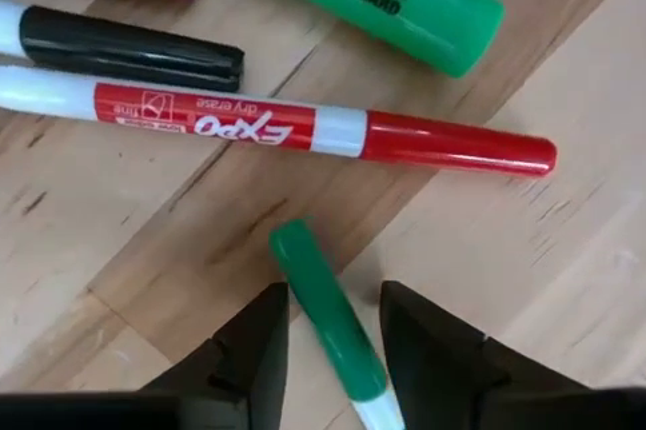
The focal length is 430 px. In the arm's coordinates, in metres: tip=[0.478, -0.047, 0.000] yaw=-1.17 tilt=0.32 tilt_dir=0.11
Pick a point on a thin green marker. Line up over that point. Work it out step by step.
Thin green marker: pixel (322, 305)
Spot straight below the gripper: (339, 299)
Gap right in the picture ≈ -0.005 m
Gap up in the picture ≈ -0.001 m
Picture right, in the arm's axes = (cos(yaw), sin(yaw)) = (cos(-1.17), sin(-1.17)) = (0.390, -0.921)
Picture up, in the arm's axes = (-sin(yaw), cos(yaw)) = (0.921, 0.390)
Move = gap right × picture right + gap up × picture up = -0.005 × (0.390, -0.921) + (-0.001) × (0.921, 0.390) = (-0.003, 0.004) m
Goal = tip + move = (0.478, -0.047) + (-0.003, 0.004) = (0.475, -0.043) m
Length of the move = √((-0.003)² + 0.004²) = 0.005 m
Lined up to begin with (within 0.02 m)? 0.005 < 0.02, so yes
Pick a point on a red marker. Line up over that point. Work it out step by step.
Red marker: pixel (262, 124)
Spot straight below the gripper: (339, 299)
Gap right in the picture ≈ -0.020 m
Gap up in the picture ≈ 0.041 m
Picture right, in the arm's axes = (cos(yaw), sin(yaw)) = (cos(-1.17), sin(-1.17)) = (0.390, -0.921)
Picture up, in the arm's axes = (-sin(yaw), cos(yaw)) = (0.921, 0.390)
Move = gap right × picture right + gap up × picture up = -0.020 × (0.390, -0.921) + 0.041 × (0.921, 0.390) = (0.030, 0.034) m
Goal = tip + move = (0.478, -0.047) + (0.030, 0.034) = (0.508, -0.013) m
Length of the move = √(0.030² + 0.034²) = 0.045 m
Lined up to begin with (within 0.02 m)? 0.045 ≥ 0.02, so no
